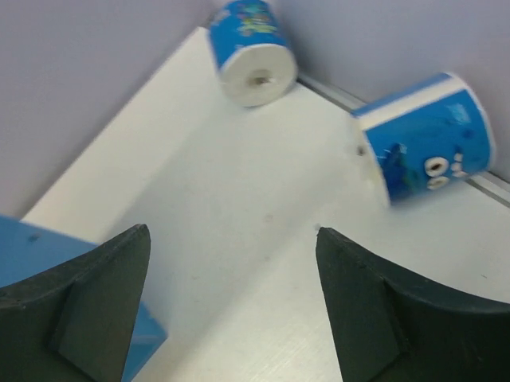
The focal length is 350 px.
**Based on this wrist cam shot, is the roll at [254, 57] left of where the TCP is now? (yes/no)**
No.

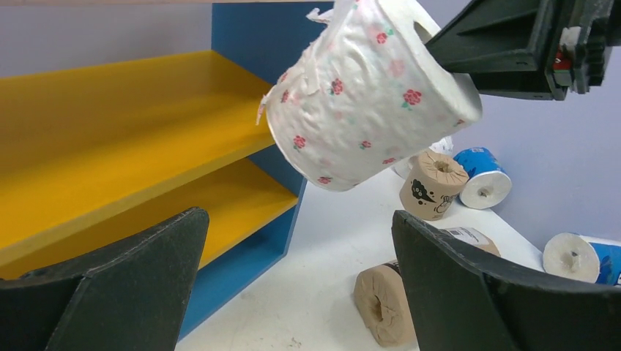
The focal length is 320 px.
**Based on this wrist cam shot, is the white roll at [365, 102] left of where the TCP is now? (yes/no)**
No.

